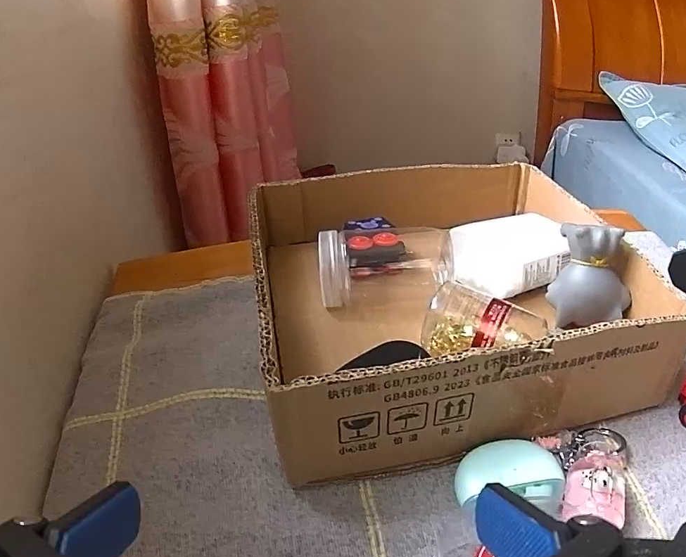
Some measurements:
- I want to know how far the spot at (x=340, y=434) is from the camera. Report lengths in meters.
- Estimated at 0.244 m.
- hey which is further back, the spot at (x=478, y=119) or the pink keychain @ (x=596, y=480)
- Farther: the spot at (x=478, y=119)
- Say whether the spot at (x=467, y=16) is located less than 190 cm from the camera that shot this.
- yes
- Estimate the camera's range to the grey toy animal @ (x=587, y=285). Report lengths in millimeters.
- Close to 325 mm.
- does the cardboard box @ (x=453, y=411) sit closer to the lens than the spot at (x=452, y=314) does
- yes
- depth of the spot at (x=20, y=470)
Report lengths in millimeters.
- Roughly 245 mm from the viewpoint.
